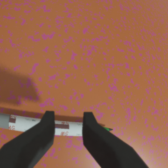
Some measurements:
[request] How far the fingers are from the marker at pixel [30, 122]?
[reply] roughly 4.6 centimetres
